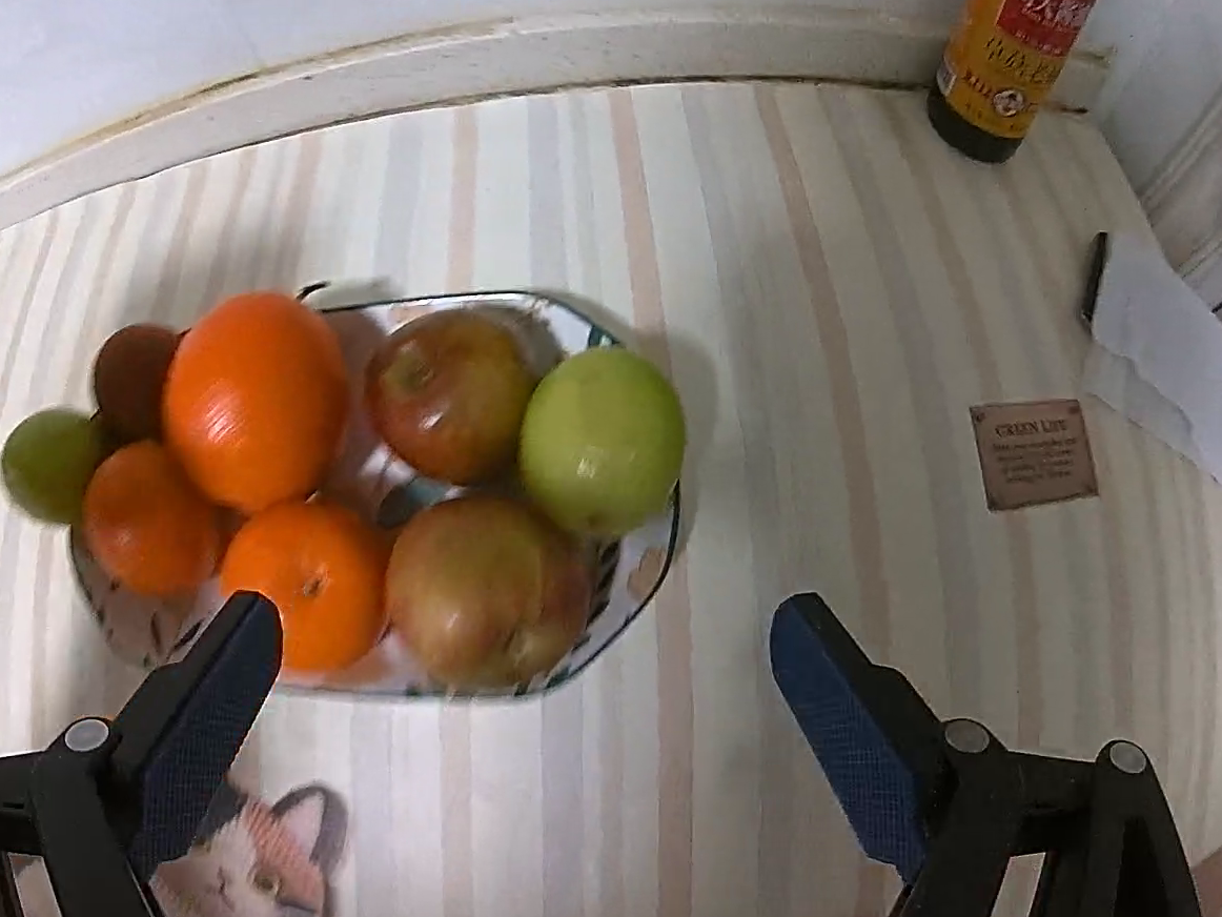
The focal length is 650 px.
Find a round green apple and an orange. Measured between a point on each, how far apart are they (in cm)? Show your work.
Round green apple: at (601, 451), depth ≈ 19.5 cm
Orange: at (320, 561), depth ≈ 20.8 cm
Gap across the image ≈ 9.9 cm
Depth gap = 20.8 − 19.5 = 1.3 cm
Straight-line distance = √(gap across the image² + depth gap²) = √(9.9² + 1.3²) = 10.0 cm
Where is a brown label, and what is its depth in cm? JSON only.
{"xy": [1033, 447], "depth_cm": 23.6}
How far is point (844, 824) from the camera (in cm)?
20.0
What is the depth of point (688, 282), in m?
0.287
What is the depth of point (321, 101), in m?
0.338
